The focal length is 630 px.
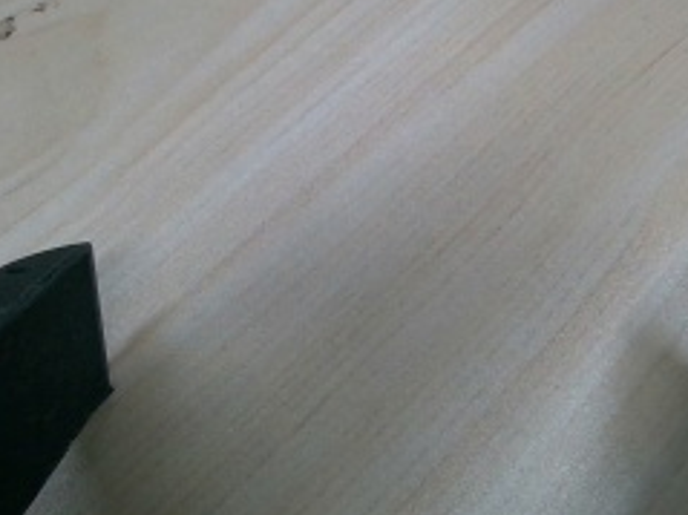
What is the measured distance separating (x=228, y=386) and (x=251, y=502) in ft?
0.056

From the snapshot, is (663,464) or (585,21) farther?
(585,21)

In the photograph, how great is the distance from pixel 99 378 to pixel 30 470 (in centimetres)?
2.0

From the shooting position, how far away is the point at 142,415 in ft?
0.317

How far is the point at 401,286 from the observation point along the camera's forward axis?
0.105 m

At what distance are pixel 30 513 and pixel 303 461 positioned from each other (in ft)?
0.129

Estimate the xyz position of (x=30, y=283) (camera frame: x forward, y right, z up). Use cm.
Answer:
(7.2, -3.6, -0.3)

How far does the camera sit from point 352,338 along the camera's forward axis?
0.101m

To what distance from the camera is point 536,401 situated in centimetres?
9.7

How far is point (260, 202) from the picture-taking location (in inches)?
4.38

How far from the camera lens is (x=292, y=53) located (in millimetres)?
125

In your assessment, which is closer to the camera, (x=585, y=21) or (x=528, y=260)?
(x=528, y=260)

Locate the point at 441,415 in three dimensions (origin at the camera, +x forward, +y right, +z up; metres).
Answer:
(0.096, 0.015, -0.024)

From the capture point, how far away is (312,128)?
0.118 meters

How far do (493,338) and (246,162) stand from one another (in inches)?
2.12

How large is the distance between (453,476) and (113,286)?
6.2 centimetres

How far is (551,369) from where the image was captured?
0.325 feet

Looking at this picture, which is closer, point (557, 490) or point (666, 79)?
point (557, 490)

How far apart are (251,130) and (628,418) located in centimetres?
8.1

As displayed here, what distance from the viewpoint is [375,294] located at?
104 millimetres

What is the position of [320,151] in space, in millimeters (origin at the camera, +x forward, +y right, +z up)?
(116, -4, 20)
